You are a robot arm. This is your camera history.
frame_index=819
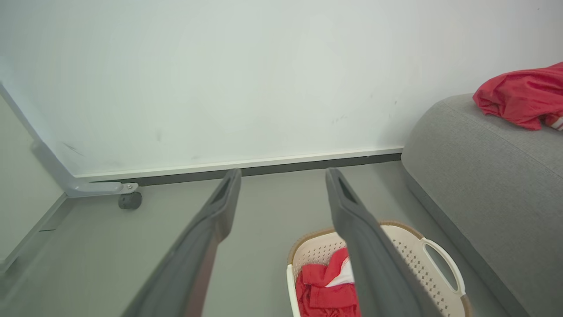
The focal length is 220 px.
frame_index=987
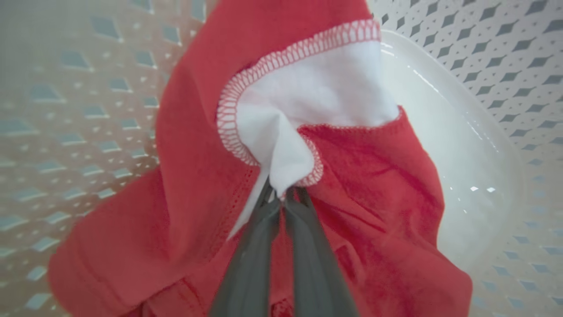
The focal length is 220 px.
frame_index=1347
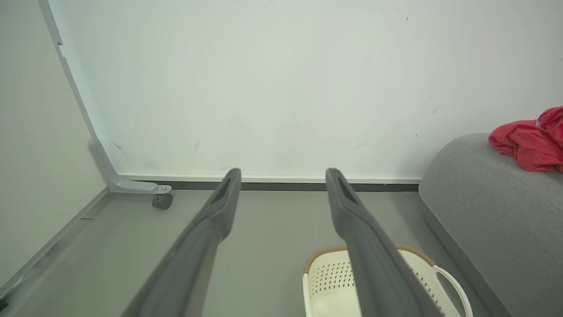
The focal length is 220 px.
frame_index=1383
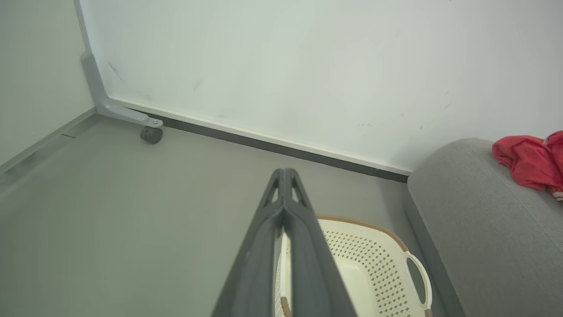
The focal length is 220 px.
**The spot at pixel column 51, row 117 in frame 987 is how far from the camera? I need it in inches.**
It's about 2.4 in away.

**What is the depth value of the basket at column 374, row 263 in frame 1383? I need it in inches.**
It's about 21.6 in away.

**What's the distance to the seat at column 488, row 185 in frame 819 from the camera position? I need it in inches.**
Roughly 16.8 in from the viewpoint.

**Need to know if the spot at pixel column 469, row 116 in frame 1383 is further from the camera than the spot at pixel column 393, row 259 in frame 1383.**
yes

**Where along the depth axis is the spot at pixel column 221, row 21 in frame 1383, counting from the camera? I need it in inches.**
Roughly 22.0 in.

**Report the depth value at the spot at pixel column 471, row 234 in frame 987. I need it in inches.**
The depth is 5.8 in.

